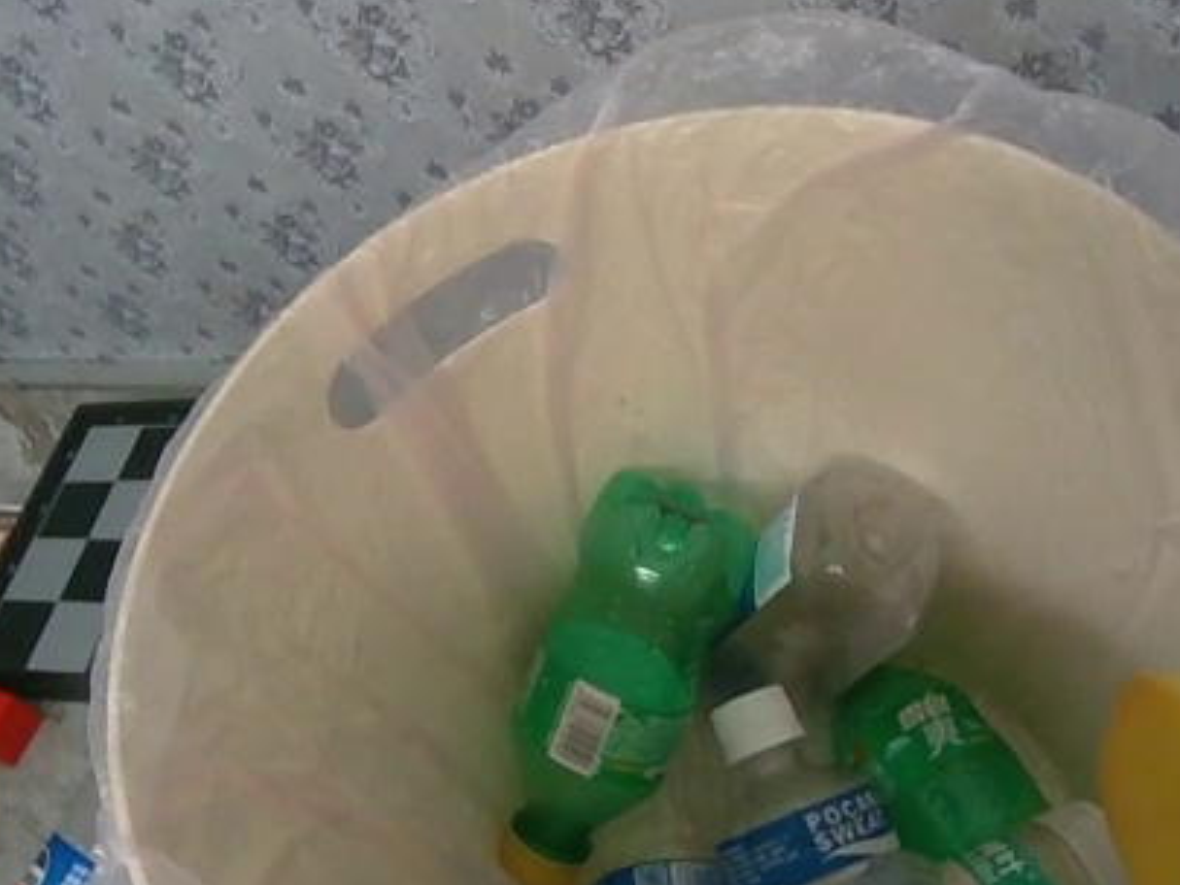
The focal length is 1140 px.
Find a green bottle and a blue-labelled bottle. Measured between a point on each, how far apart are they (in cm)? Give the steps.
Green bottle: at (616, 673), depth ≈ 39.5 cm
Blue-labelled bottle: at (747, 868), depth ≈ 38.7 cm
Gap across the image ≈ 7.9 cm
Depth gap = 39.5 − 38.7 = 0.8 cm
Distance = √(gap across the image² + depth gap²) = √(7.9² + 0.8²) = 7.9 cm
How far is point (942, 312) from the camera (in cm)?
33.9
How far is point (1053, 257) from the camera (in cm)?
28.9
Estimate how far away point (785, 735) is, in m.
0.411
